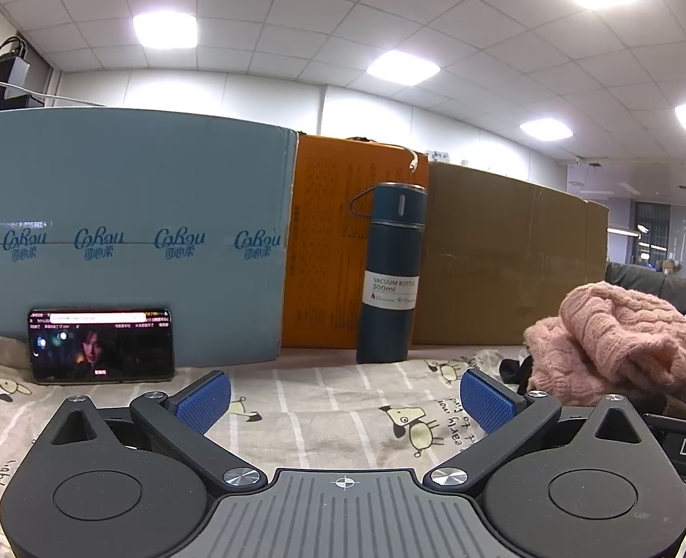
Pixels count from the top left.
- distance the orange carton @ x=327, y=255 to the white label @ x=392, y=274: 9.0 cm
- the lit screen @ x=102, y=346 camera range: 29.0 cm
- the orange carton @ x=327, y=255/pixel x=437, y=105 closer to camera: the orange carton @ x=327, y=255
